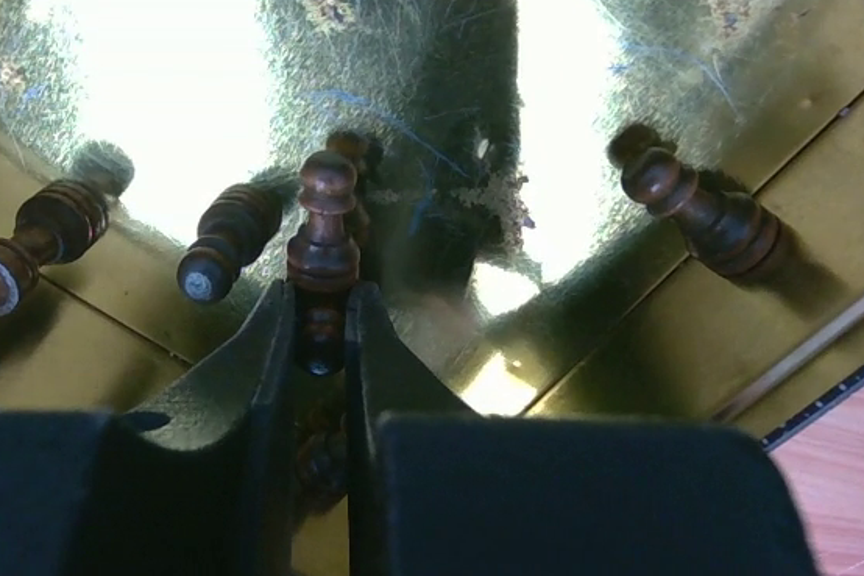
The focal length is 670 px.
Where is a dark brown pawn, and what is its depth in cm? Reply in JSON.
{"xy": [733, 233], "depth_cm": 12.0}
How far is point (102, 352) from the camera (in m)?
0.145
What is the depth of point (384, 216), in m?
0.146
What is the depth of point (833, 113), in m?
0.124
